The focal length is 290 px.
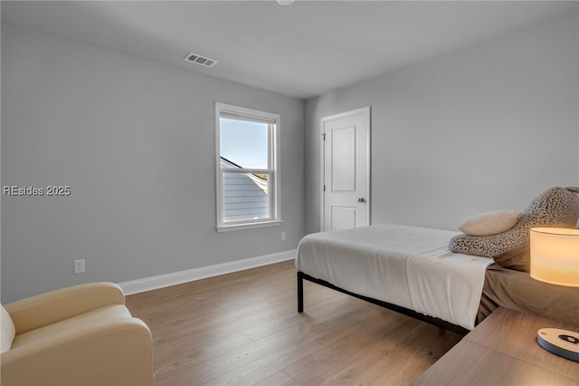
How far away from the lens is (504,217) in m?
1.77

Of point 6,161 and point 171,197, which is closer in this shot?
point 6,161

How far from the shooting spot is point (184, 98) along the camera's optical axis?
11.5 ft

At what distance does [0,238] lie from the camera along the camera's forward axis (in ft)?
8.20

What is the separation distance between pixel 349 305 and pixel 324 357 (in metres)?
0.90

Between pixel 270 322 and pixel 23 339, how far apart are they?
1606mm

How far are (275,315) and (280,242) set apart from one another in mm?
1984

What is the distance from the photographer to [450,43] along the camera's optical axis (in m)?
2.93

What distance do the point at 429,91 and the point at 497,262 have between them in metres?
2.29

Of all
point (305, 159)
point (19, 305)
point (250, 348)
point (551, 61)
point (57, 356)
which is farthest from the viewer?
point (305, 159)

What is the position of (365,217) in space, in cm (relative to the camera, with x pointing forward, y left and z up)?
(399, -105, -35)

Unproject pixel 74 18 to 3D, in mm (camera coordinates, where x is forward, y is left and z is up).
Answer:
(2438, 1829, 1482)

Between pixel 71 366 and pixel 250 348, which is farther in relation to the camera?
pixel 250 348

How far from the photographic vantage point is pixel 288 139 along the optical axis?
15.1 ft

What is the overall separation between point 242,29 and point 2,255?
2910 mm

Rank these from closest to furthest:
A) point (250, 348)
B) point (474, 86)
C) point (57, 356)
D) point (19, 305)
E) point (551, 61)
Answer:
point (57, 356)
point (19, 305)
point (250, 348)
point (551, 61)
point (474, 86)

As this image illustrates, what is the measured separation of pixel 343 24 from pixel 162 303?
3165 millimetres

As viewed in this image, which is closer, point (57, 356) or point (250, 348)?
point (57, 356)

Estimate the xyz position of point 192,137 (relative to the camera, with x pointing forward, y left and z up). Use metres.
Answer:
(3.59, 1.22, 0.70)

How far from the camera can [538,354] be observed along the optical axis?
1049mm

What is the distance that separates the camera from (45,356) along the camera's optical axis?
1041 millimetres

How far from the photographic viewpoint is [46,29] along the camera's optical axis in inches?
102

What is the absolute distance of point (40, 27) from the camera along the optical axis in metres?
2.57
